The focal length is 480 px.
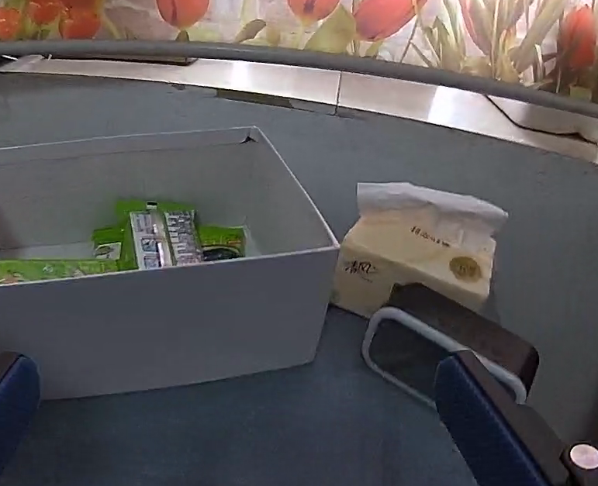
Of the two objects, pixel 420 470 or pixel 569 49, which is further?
pixel 569 49

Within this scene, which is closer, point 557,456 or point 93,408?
point 557,456

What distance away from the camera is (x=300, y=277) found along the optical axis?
0.32 meters

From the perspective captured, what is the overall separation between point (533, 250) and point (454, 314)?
1.015 feet

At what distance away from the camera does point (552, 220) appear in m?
0.56

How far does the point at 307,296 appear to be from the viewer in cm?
33.4

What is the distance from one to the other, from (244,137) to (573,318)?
557 mm

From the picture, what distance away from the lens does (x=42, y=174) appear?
40.5 centimetres

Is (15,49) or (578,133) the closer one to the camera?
(15,49)

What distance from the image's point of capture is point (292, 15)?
0.47 m

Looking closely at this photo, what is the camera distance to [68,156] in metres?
0.41

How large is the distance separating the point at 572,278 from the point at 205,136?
534mm

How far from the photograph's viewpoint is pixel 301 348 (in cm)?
36.9

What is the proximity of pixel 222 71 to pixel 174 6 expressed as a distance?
129 millimetres

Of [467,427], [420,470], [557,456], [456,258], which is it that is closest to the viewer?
[557,456]

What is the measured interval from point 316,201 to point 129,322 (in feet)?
1.13

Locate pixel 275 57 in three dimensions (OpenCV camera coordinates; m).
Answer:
(-0.022, -0.202, 0.494)

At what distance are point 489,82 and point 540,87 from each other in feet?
0.24

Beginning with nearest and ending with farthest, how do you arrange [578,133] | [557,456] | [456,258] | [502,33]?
[557,456]
[456,258]
[502,33]
[578,133]

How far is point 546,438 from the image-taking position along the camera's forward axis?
77 mm

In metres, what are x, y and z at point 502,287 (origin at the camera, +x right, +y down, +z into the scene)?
(0.286, 0.063, 0.625)

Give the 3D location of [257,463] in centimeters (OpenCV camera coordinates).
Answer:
(-2.5, 15.3, 30.5)

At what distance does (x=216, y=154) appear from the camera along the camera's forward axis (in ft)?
1.53
